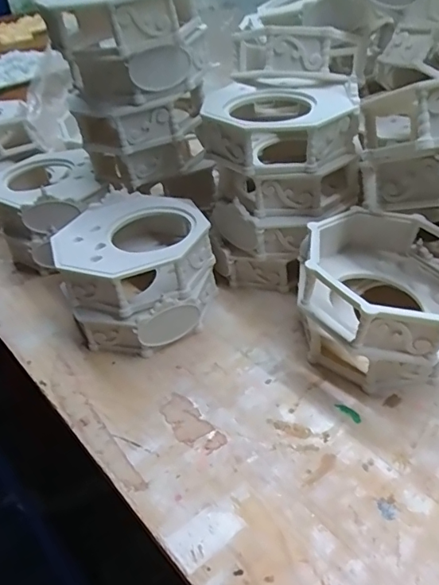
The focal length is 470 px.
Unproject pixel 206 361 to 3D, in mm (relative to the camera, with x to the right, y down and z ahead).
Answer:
(-10, 52, 356)

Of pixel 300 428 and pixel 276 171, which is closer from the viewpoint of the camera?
pixel 300 428

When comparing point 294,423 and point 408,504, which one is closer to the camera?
point 408,504

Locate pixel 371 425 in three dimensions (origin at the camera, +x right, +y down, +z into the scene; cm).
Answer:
(9.8, 8.5, 29.5)

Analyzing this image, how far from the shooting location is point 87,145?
0.43 meters

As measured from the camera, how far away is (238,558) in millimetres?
246

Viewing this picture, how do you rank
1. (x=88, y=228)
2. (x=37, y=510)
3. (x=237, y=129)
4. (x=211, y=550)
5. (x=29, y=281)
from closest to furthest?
(x=211, y=550) → (x=237, y=129) → (x=88, y=228) → (x=29, y=281) → (x=37, y=510)

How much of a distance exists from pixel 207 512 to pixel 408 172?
238 mm

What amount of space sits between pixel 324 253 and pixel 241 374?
0.11 metres

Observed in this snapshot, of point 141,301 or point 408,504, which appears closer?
point 408,504

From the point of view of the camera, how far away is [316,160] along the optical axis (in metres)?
0.34

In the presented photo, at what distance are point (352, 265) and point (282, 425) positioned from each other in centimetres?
12.6

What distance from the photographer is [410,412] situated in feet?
0.98

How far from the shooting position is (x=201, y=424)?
1.029 ft

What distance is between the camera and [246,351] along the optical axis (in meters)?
0.36

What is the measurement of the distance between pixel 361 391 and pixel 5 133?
50.6 centimetres

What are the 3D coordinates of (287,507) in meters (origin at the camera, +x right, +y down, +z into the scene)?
(0.039, 0.121, 0.263)

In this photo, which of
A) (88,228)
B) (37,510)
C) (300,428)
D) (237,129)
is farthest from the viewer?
(37,510)

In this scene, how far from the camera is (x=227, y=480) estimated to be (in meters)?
0.28

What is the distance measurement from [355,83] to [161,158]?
0.17 m

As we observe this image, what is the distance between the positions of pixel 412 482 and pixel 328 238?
0.17 meters

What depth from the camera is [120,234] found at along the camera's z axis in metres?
0.40

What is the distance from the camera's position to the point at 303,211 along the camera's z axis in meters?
0.36
